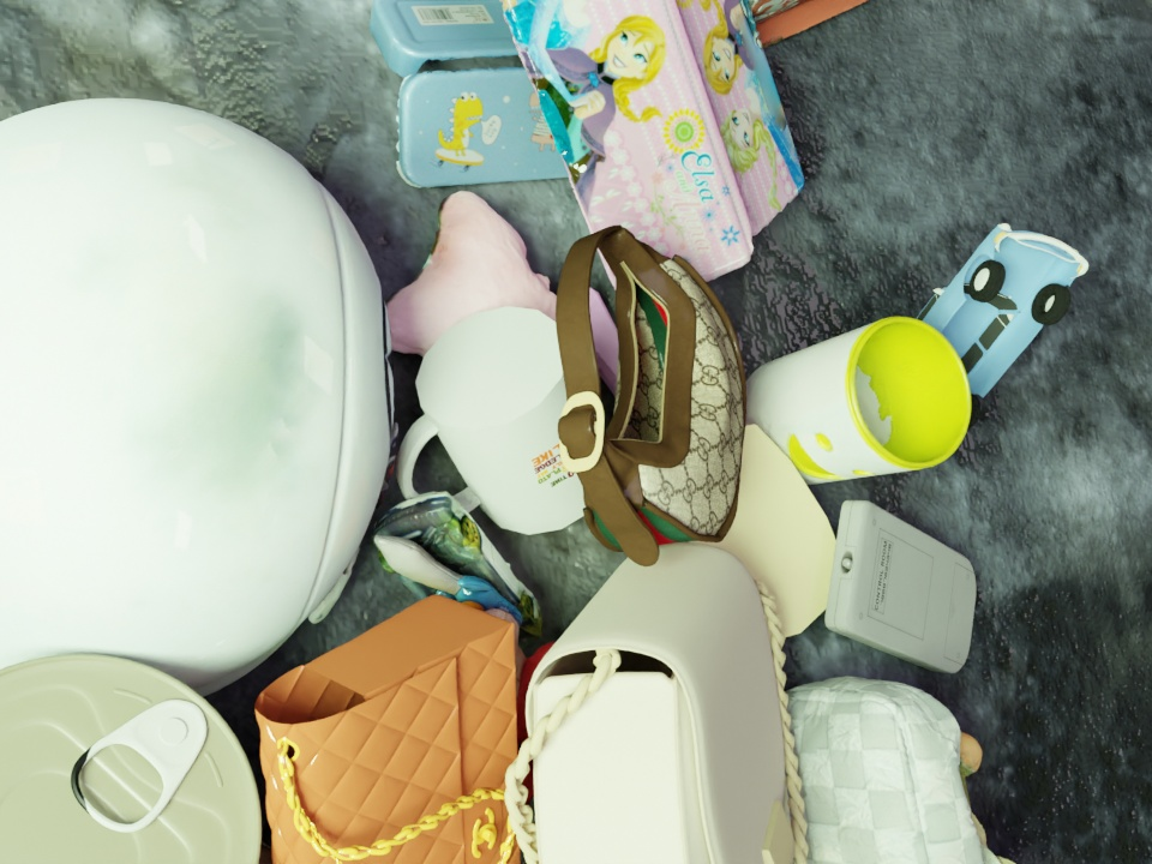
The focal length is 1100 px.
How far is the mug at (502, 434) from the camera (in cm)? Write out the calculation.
Edges: (507, 307), (507, 530)
True size ≈ 11.1 cm
Size in the image = 530 - 307 = 223 px
Distance = focal length * true size / size in the image = 1100 * 11.1 / 223 = 54.8 cm
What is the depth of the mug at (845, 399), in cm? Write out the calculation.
Edges: (746, 399), (971, 399)
True size ≈ 12.9 cm
Size in the image = 971 - 746 = 225 px
Distance = focal length * true size / size in the image = 1100 * 12.9 / 225 = 63.1 cm
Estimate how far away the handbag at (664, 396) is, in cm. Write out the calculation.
Edges: (629, 232), (636, 563)
True size ≈ 15.7 cm
Size in the image = sqrt((636 - 629)^2 + (563 - 232)^2) = 331 px
Distance = focal length * true size / size in the image = 1100 * 15.7 / 331 = 52.2 cm
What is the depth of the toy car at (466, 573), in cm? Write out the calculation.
Edges: (427, 492), (529, 636)
True size ≈ 8.8 cm
Size in the image = sqrt((529 - 427)^2 + (636 - 492)^2) = 176 px
Distance = focal length * true size / size in the image = 1100 * 8.8 / 176 = 55.0 cm
